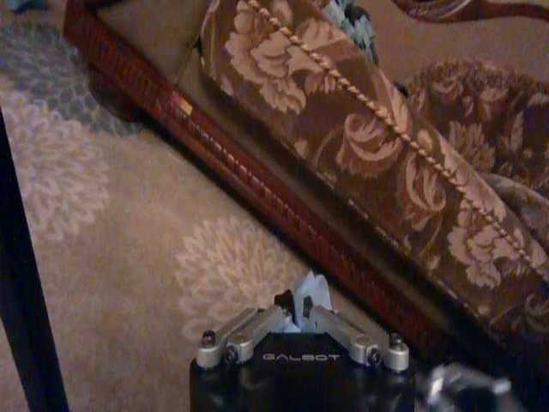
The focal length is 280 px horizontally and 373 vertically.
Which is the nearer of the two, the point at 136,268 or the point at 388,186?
the point at 136,268

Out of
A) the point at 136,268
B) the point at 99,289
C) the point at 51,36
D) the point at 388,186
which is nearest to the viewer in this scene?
the point at 99,289

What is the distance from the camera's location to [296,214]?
78.0 centimetres

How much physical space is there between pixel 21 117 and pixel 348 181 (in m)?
0.703

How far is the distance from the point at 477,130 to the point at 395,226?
0.813m

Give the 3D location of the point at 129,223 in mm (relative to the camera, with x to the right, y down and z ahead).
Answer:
(-320, 24, 596)

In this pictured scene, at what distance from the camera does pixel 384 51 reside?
1.323 metres

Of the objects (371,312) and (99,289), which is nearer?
(99,289)

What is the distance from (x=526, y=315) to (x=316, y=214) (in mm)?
581

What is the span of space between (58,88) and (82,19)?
0.143 metres

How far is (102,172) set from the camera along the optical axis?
0.625 metres

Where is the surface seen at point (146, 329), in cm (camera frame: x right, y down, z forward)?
(-23.6, 16.2, 49.6)

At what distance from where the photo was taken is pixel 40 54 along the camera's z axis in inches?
28.04

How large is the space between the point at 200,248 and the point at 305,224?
29.1cm

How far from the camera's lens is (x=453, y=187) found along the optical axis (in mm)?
641

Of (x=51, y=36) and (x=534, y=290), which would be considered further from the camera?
(x=51, y=36)

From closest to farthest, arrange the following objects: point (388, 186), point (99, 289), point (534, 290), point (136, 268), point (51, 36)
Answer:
point (99, 289)
point (136, 268)
point (388, 186)
point (534, 290)
point (51, 36)

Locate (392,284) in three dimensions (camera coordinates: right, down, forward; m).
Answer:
(0.345, 0.172, 0.839)

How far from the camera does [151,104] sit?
0.706 m

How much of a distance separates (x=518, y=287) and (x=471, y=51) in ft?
3.416

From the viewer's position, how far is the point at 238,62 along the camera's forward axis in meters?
0.576

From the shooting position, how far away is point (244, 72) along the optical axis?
22.87 inches

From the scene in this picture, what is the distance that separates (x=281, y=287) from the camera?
2.566 ft
